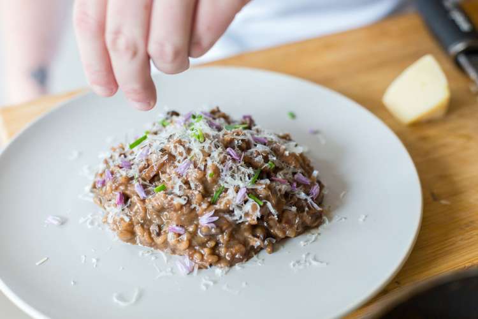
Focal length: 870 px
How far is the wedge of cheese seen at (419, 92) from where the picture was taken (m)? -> Close to 0.632 m.
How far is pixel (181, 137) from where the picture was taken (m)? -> Close to 0.511 m.
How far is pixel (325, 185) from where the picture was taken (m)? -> Close to 0.547 m.
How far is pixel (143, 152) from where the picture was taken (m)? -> Close to 0.515 m.
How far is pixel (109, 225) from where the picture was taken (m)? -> Close to 0.516 m.
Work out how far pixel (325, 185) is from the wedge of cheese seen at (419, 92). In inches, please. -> Estimated: 5.2 in.
